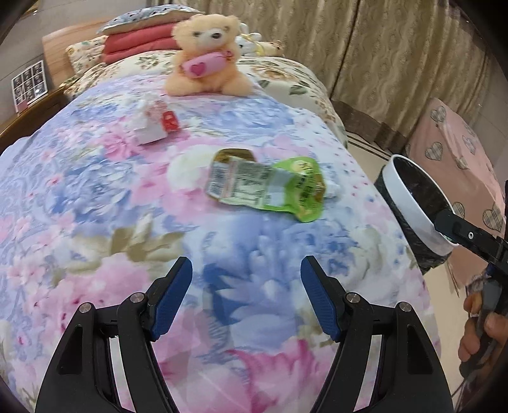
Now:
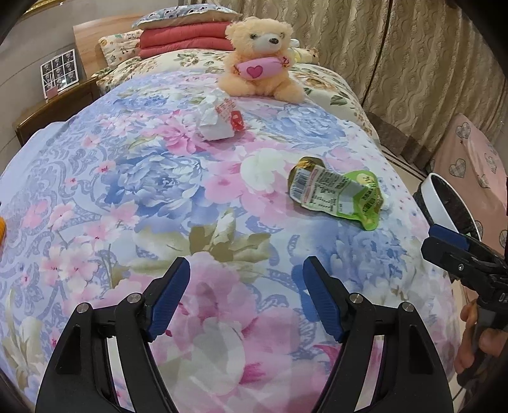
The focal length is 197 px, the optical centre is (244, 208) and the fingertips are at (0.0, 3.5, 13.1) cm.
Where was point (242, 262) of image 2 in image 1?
[154, 261]
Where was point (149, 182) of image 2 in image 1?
[86, 191]
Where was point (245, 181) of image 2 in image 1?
[170, 181]
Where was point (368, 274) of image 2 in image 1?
[298, 272]
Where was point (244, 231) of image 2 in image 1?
[159, 231]
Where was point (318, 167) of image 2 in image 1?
[236, 159]
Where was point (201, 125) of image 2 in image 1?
[133, 129]
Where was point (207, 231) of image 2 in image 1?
[127, 233]
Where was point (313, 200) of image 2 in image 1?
[235, 194]
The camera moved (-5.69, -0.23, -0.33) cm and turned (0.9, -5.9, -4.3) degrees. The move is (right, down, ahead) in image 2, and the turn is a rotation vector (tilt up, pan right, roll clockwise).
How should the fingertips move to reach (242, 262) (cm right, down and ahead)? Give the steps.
Match in image 1: (154, 261)
Lens distortion: too large to triangulate
Depth: about 14.6 cm
Right of the camera = (x - centre x) * depth / focal length = (242 - 244) * 14.6 / 197 = -0.1 cm
Down from the camera = (y - centre y) * depth / focal length = (262 - 208) * 14.6 / 197 = 4.0 cm
From the fingertips = (right, down, depth) - fingertips = (-0.1, 4.0, 14.6) - (0.0, 3.5, 13.1) = (-0.1, 0.5, 1.5) cm
Between the fingers? maybe
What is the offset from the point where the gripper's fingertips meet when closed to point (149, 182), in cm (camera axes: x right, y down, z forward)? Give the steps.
Match in image 1: (86, 191)
Lens distortion: too large to triangulate
Depth: about 18.9 cm
Right of the camera: about -10.0 cm
Down from the camera: about -2.7 cm
From the fingertips = (right, down, depth) - fingertips = (-10.0, -2.7, 18.9) - (0.0, 3.5, 13.1) = (-10.0, -6.2, 5.8) cm
Between the fingers? no
